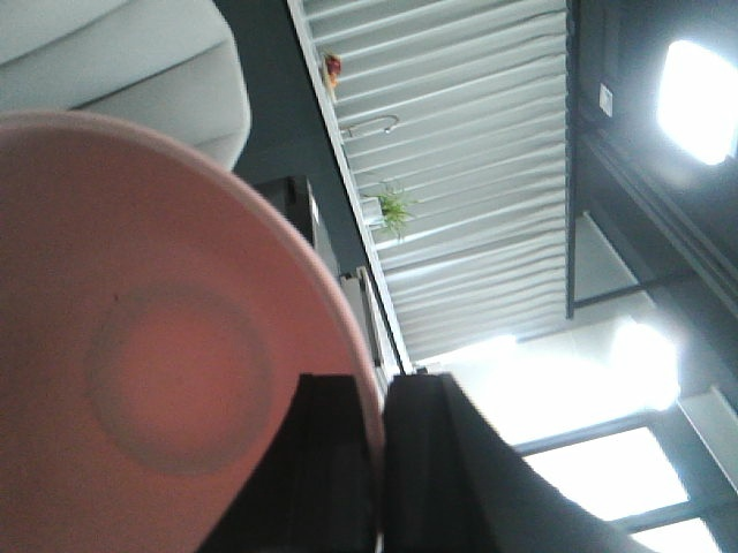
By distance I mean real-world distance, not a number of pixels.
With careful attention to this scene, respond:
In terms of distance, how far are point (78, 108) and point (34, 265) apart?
37.66 inches

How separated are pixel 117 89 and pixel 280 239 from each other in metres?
1.013

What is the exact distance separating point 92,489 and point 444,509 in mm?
130

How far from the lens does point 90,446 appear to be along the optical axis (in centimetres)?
17.4

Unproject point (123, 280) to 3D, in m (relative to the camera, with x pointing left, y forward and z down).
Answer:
(0.071, 0.168, 0.005)

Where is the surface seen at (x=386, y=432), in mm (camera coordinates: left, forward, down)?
(-4, 101, 30)

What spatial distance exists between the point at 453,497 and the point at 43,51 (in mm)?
1011

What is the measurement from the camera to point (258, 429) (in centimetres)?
16.9

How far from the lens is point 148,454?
0.576ft

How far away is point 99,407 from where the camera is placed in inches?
6.96

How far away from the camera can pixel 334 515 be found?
0.260 ft

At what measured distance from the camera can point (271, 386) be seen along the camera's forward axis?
167mm

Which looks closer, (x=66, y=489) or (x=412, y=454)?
(x=412, y=454)

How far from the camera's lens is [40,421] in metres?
0.170

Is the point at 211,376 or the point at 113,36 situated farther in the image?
the point at 113,36

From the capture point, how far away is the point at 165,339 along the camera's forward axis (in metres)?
0.172

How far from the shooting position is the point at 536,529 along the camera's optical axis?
70 millimetres

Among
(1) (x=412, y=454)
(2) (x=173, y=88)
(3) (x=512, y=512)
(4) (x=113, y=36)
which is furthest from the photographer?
(2) (x=173, y=88)

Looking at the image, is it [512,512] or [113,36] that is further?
[113,36]

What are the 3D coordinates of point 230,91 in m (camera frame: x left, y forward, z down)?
(0.248, 1.046, -0.315)

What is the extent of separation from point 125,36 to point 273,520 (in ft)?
3.294

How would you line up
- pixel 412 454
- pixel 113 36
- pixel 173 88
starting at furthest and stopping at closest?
pixel 173 88, pixel 113 36, pixel 412 454

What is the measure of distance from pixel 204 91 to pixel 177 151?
3.256ft
